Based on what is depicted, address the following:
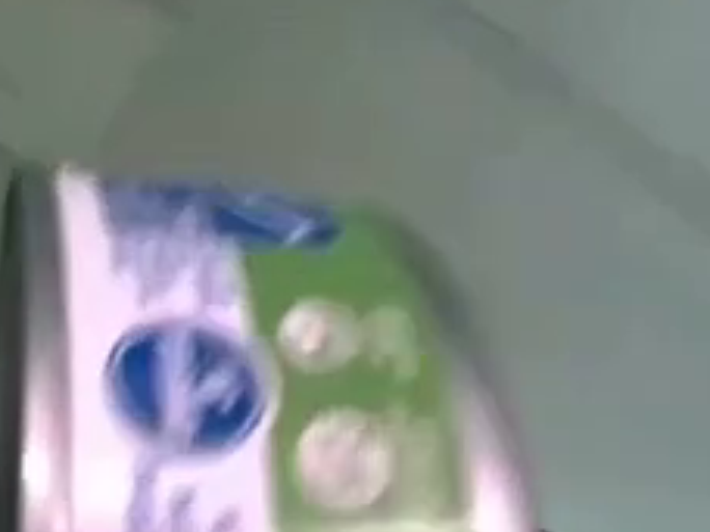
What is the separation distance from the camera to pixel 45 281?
0.245 ft

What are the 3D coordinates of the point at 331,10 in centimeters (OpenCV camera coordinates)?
(-0.4, -3.3, 13.8)

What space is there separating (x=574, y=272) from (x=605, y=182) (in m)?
0.01

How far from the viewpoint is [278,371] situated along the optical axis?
73 mm

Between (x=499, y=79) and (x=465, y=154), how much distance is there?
0.035 ft

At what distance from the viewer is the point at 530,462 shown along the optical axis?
0.16 meters

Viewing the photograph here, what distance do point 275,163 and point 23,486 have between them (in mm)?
79

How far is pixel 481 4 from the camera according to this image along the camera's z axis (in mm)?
145

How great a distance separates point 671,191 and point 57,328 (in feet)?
0.36

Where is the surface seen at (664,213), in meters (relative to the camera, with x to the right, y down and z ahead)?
(0.043, -0.007, 0.159)

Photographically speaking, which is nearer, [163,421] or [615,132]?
[163,421]

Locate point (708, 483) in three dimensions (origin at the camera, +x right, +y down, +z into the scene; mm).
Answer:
(53, 34, 168)

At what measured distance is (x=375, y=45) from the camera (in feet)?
0.46

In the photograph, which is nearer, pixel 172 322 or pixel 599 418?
pixel 172 322

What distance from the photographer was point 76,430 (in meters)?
0.07

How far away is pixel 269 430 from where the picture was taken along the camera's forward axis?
70 mm

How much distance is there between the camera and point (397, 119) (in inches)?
5.64

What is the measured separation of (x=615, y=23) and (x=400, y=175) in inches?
1.42

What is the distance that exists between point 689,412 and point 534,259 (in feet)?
0.12

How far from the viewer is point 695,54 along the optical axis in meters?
0.16

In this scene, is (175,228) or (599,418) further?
(599,418)
